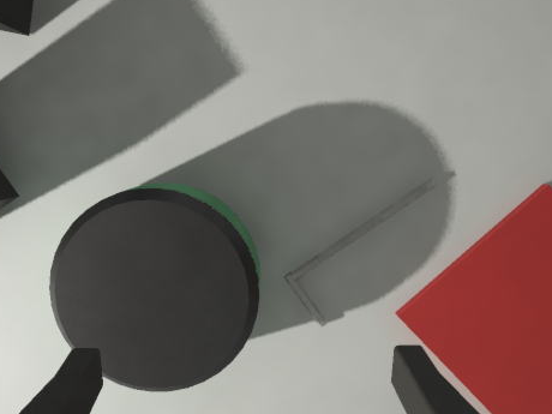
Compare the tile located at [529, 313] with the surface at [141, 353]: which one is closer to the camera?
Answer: The surface at [141, 353].
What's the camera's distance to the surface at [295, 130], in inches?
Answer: 8 in.
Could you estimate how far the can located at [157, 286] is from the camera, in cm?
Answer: 18 cm.
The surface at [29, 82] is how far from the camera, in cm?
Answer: 20 cm.
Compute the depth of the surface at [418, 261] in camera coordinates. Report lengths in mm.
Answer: 216 mm.
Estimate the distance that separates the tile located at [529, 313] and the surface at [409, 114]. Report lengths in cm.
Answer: 11 cm.
